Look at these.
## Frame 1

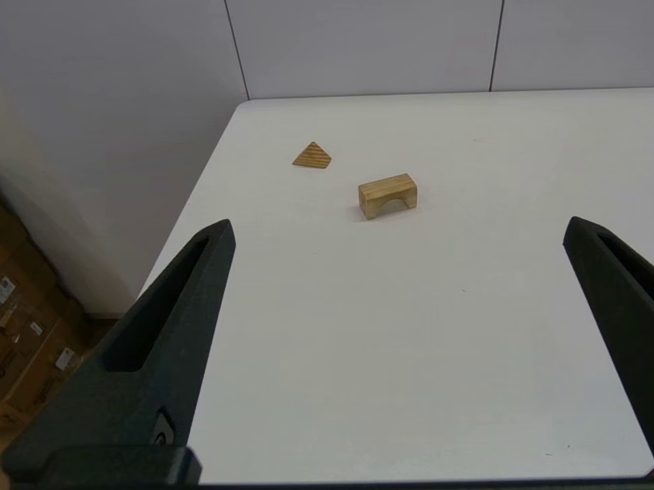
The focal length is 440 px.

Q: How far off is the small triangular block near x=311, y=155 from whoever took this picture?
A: About 23.4 inches.
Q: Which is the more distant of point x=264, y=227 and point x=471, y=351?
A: Point x=264, y=227.
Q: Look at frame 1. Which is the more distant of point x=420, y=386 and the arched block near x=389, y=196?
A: The arched block near x=389, y=196.
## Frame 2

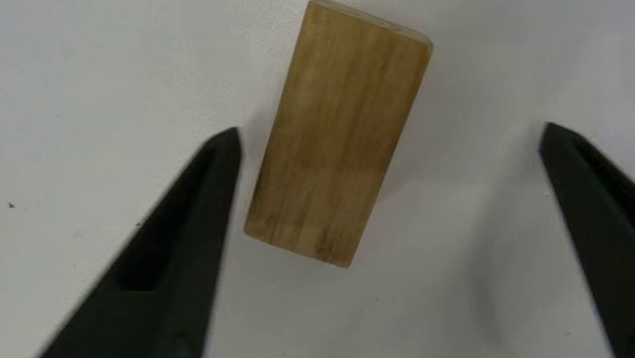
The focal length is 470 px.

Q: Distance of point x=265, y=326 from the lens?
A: About 6.7 inches.
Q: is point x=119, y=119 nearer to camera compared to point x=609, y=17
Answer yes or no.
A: No.
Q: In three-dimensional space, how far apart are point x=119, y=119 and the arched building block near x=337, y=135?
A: About 3.0 inches.
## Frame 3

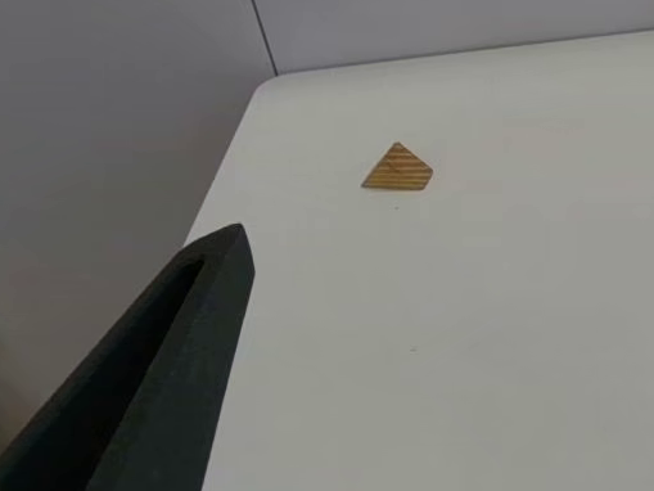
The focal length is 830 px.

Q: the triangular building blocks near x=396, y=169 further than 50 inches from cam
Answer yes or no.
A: No.
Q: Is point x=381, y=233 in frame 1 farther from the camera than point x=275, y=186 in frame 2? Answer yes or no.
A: Yes.
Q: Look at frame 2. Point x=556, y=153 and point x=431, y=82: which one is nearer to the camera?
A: Point x=556, y=153.
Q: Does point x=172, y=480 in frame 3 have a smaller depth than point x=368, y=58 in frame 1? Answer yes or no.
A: Yes.
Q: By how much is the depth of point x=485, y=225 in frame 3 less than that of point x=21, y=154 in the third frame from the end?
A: 16.4 inches.
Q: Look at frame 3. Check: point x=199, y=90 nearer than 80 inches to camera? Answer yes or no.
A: Yes.
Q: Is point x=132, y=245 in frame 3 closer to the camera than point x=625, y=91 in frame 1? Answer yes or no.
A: No.
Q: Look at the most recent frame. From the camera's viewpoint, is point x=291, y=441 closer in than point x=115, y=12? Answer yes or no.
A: Yes.
